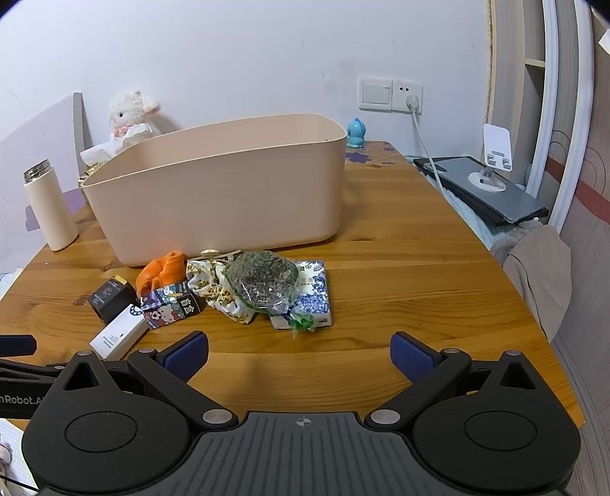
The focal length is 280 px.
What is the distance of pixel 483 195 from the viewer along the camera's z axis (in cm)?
49.9

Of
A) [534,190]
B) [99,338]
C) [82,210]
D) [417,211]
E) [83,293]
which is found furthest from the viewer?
[534,190]

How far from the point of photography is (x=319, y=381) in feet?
0.62

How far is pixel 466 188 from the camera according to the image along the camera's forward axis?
52.3 centimetres

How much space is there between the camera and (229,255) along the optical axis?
0.933ft

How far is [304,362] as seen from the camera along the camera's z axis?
0.659 ft

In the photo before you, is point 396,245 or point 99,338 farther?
point 396,245

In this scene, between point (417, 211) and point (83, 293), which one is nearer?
point (83, 293)

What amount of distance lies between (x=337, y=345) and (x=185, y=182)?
190mm

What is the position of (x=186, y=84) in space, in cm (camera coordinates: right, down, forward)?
(-29.5, -46.5, 57.3)

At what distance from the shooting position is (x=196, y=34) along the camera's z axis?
0.49 m

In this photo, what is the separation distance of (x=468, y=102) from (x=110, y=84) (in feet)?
3.28

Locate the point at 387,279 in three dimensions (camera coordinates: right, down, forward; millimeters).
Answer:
(82, 12, 265)

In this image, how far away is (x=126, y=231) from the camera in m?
0.26

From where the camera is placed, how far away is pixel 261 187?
251mm

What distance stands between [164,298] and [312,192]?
167mm

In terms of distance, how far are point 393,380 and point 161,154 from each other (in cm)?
43.3
